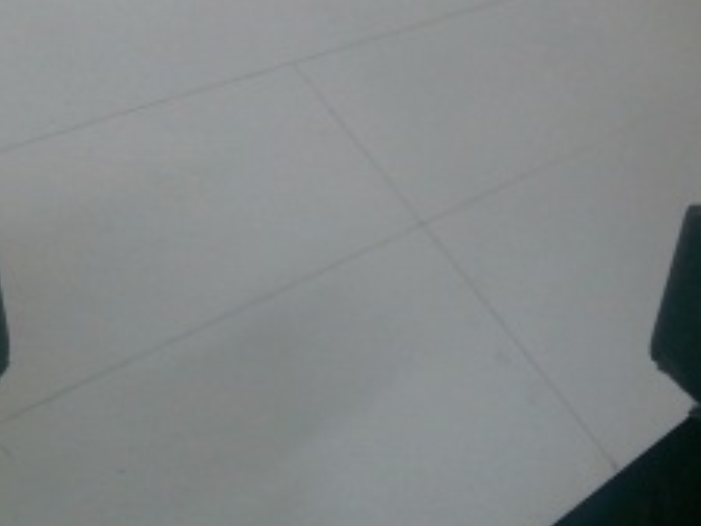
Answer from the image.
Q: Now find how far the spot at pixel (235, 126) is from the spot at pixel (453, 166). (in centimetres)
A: around 9 centimetres
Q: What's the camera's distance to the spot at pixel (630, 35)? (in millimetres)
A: around 365 millimetres
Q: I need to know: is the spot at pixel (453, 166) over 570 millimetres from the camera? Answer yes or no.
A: no
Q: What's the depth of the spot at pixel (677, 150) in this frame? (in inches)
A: around 13 inches
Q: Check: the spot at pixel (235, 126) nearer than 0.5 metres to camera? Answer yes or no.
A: yes
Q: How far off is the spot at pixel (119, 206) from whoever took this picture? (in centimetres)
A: around 23 centimetres
